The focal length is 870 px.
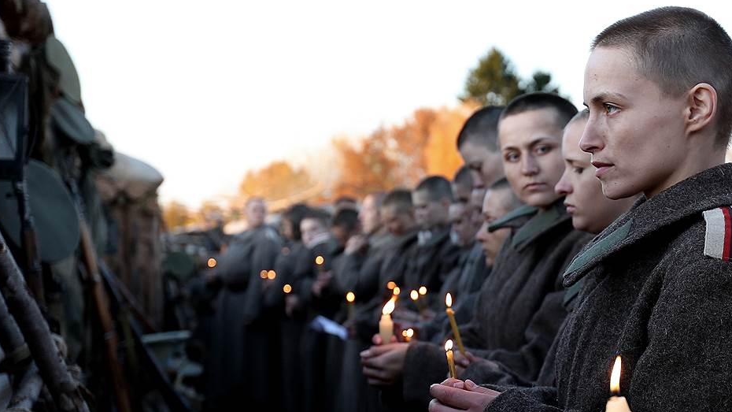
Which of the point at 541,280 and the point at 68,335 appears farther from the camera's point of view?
the point at 68,335

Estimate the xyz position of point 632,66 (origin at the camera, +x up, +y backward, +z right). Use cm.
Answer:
(29, -183, 56)

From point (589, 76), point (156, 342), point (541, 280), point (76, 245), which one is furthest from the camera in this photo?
point (156, 342)

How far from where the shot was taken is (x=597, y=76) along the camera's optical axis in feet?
6.18

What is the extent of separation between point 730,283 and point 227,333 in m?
11.3

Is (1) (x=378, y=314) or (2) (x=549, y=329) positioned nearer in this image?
(2) (x=549, y=329)

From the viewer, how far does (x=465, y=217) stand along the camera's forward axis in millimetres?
6104

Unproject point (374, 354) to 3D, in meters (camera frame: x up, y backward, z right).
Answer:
(-0.61, -3.56, 0.03)

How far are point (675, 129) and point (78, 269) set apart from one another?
183 inches

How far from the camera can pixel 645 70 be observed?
1806mm

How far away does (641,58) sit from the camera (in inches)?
71.7

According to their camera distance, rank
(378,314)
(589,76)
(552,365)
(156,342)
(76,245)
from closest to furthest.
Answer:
(589,76) < (552,365) < (76,245) < (378,314) < (156,342)

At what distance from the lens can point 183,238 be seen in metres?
25.6

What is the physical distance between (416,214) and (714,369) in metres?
5.93

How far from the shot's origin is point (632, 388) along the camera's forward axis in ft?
5.35

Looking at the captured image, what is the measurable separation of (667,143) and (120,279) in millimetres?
10461

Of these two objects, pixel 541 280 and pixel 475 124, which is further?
pixel 475 124

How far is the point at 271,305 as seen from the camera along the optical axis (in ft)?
36.1

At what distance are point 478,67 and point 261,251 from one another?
30300 millimetres

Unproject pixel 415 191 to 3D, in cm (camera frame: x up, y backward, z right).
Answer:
(13, -762, 44)

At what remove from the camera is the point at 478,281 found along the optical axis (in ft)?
16.2

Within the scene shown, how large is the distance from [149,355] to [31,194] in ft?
10.3

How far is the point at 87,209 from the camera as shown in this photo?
6.26 metres
